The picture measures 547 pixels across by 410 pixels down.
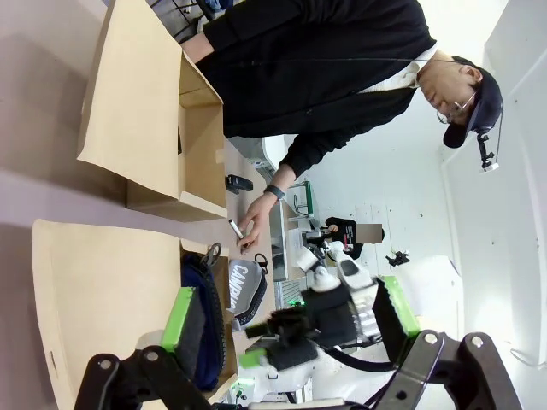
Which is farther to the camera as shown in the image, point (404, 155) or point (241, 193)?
point (404, 155)

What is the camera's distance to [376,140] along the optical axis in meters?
3.554

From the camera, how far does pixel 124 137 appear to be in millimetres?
277

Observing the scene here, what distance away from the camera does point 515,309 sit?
86.95 inches

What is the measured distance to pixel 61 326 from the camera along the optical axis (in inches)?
8.32

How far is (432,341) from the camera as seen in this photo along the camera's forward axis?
9.5cm

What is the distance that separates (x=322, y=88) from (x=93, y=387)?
0.751 m

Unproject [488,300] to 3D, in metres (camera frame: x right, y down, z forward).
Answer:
(2.294, 0.968, 2.653)

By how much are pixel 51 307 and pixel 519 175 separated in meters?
3.200

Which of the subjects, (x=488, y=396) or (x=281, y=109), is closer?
(x=488, y=396)

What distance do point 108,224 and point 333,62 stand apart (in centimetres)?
58.8

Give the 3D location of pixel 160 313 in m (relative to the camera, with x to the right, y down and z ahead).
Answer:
(-0.126, 0.116, 0.317)

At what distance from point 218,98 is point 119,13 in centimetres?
32.6

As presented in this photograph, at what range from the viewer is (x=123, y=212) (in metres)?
0.399

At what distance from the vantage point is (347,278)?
42.4 cm

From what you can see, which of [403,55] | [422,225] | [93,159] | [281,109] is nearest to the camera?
[93,159]

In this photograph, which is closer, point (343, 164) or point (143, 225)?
point (143, 225)

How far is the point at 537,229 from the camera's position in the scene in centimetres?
198.5

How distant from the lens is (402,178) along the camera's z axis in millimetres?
3676

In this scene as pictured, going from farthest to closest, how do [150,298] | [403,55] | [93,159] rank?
[403,55], [150,298], [93,159]

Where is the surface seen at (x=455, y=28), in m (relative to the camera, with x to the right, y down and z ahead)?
(1.669, -1.657, 2.141)

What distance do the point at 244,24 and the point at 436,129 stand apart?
3.360 m

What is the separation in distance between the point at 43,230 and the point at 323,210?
141.86 inches
